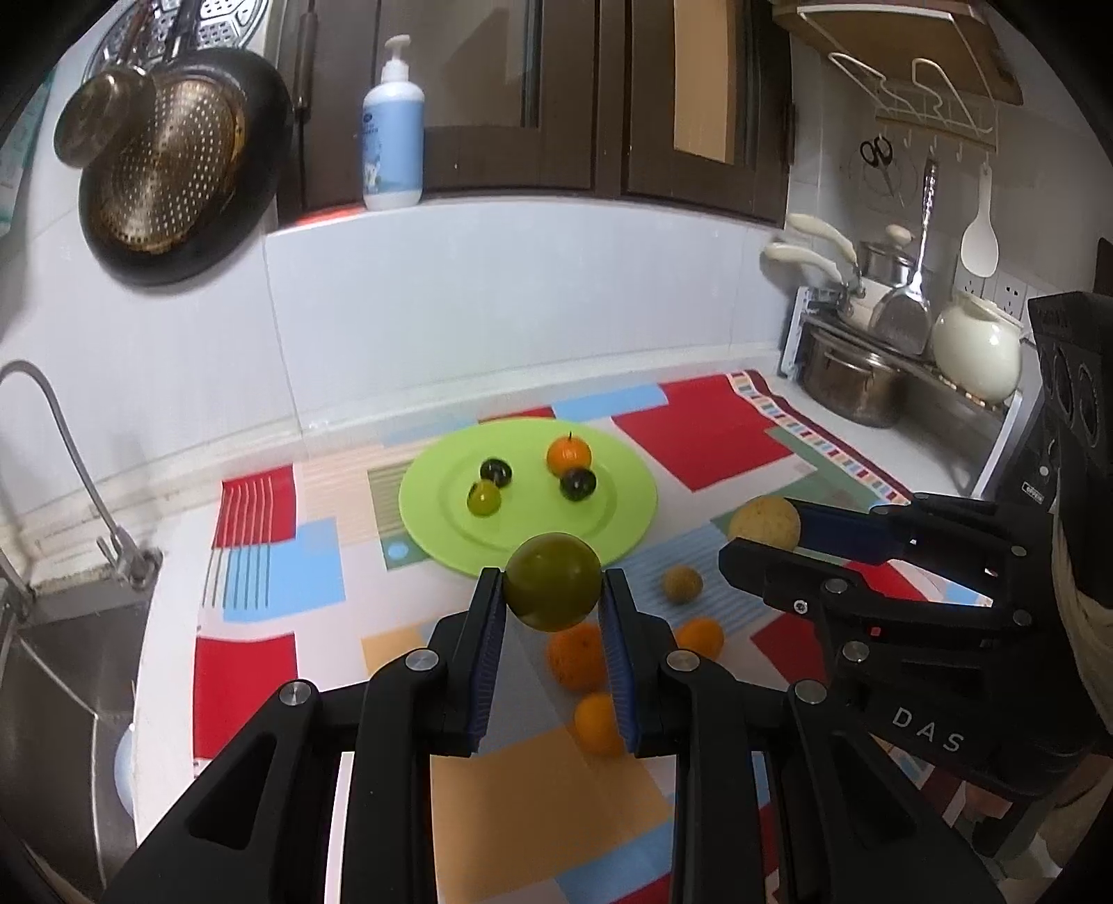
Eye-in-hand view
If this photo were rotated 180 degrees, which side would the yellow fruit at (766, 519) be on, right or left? Left
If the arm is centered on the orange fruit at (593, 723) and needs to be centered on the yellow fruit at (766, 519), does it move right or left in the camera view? Right
